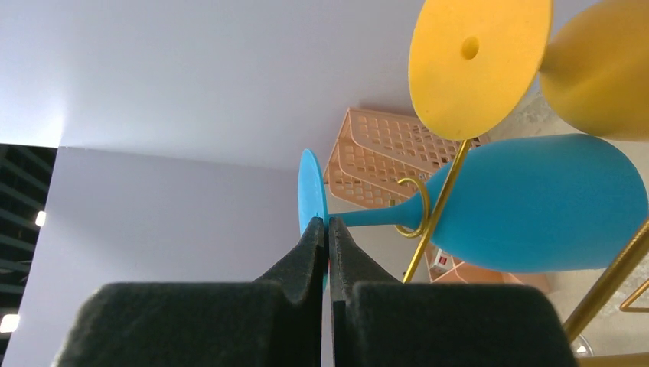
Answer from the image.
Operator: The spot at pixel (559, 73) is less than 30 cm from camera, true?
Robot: yes
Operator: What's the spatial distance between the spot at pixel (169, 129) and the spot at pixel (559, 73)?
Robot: The distance separating the spot at pixel (169, 129) and the spot at pixel (559, 73) is roughly 0.728 m.
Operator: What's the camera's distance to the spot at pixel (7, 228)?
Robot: The depth of the spot at pixel (7, 228) is 2.350 m.
